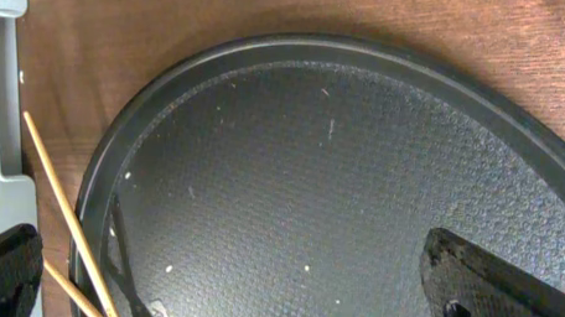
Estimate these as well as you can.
Which word, left or right, makes 'the chopsticks at pixel (55, 188) is not to the ___ of the gripper' true from the camera's view? Return JSON.
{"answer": "right"}
From which side should air be blown at the chopsticks at pixel (55, 188) to move it away from the photo's middle, right or left? Return JSON.
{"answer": "right"}
